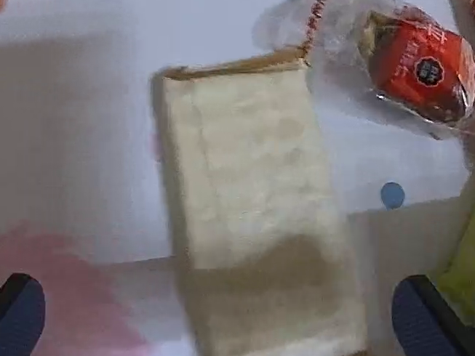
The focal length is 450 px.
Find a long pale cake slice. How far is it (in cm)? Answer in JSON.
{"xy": [259, 216], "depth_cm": 15.8}
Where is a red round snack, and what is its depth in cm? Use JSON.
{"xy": [422, 78], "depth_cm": 15.6}
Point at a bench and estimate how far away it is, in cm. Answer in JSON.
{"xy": [42, 115], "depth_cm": 16.9}
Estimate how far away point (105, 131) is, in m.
0.167
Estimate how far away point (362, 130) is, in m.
0.166
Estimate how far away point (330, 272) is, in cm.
15.3
